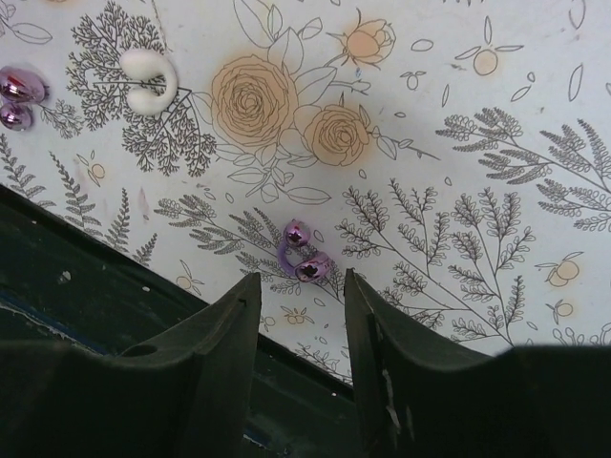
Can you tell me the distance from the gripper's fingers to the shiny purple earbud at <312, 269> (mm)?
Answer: Roughly 35 millimetres
